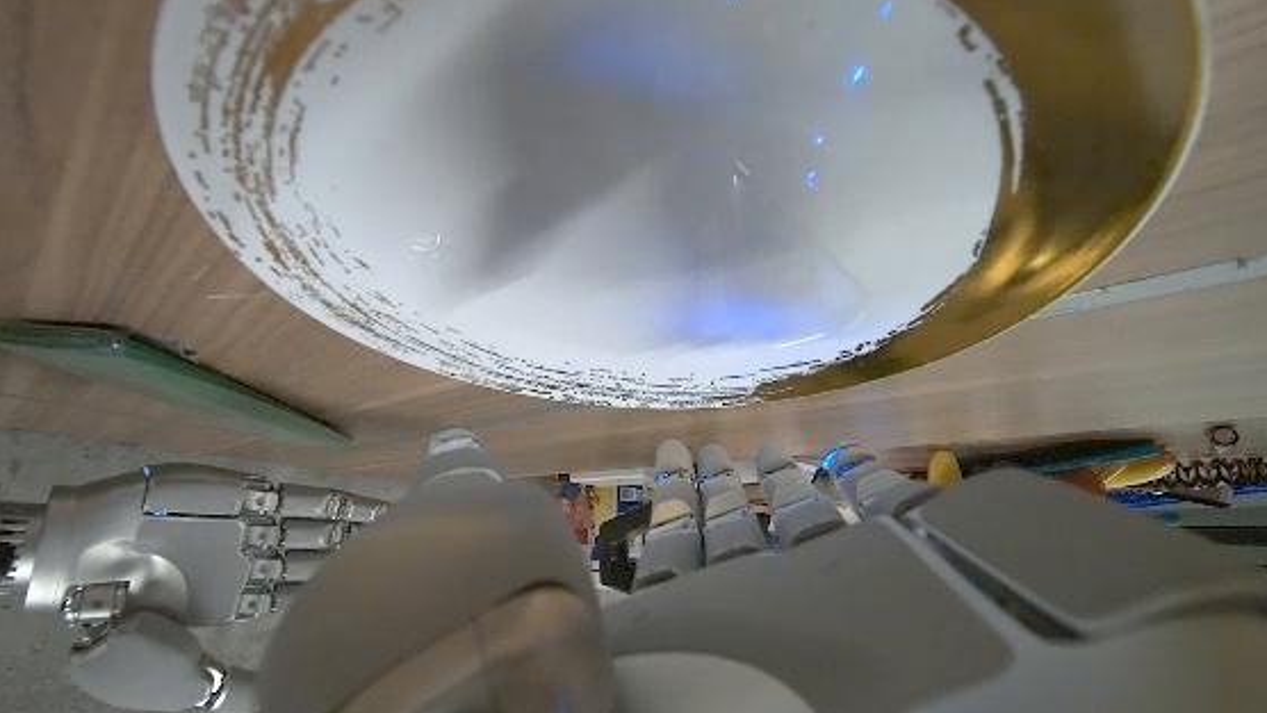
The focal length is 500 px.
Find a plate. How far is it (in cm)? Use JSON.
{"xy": [646, 199], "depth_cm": 14.3}
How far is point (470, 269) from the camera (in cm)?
18.4
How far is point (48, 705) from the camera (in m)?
0.547
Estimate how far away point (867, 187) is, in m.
0.135
